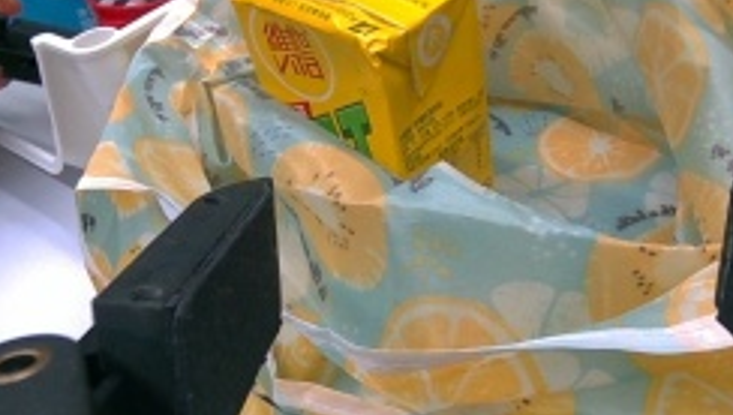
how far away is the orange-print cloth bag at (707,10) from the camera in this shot 18.6 cm
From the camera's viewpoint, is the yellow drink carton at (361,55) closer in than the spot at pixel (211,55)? Yes
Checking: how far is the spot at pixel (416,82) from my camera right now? 17.9 cm
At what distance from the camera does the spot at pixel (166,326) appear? 6.9 cm
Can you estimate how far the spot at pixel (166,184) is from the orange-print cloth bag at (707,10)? 17.1 cm
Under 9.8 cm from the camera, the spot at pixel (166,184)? No
